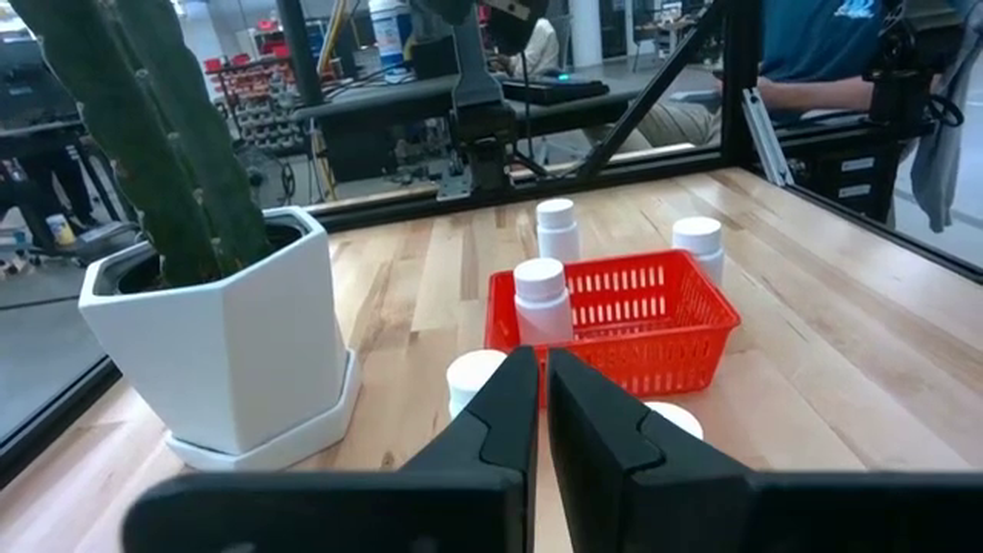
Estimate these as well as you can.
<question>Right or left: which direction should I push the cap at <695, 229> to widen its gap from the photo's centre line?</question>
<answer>Right.</answer>
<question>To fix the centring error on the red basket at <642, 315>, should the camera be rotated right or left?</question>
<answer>Right.</answer>
